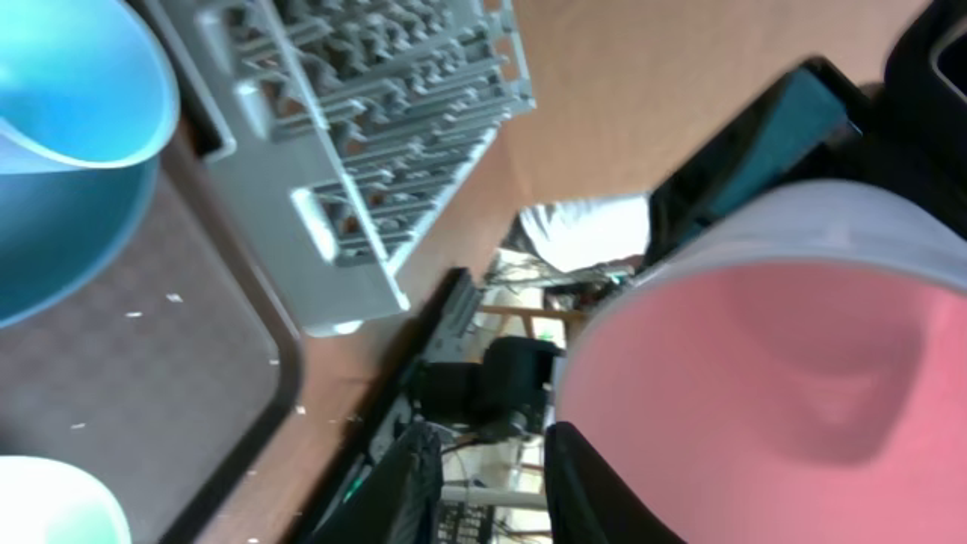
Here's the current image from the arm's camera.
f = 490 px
TCP correction for the small light-blue cup at [88, 88]: left: 0.179 m, up: 0.051 m
the light-blue bowl at [71, 212] fingertip range: 0.250 m
the small light-blue cup at [88, 88] forward offset from the fingertips along the approach axis: 0.161 m
